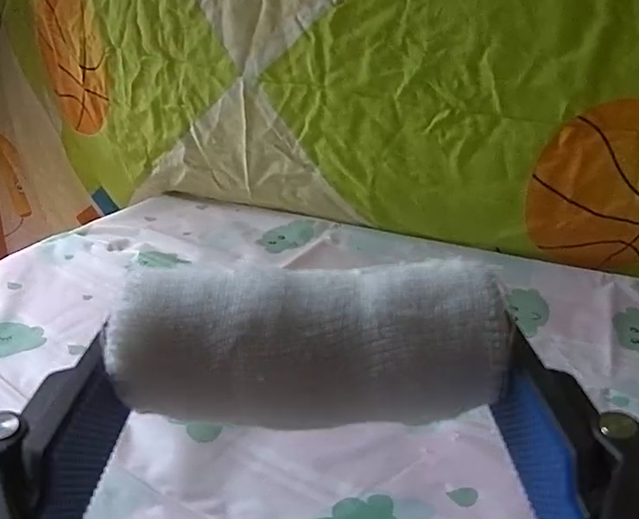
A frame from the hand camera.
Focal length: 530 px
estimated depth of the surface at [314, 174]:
45.1 cm
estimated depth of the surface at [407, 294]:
10.0 cm
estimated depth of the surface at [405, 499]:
21.1 cm
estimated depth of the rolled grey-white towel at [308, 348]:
9.5 cm
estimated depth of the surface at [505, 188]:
38.0 cm
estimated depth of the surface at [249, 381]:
9.4 cm
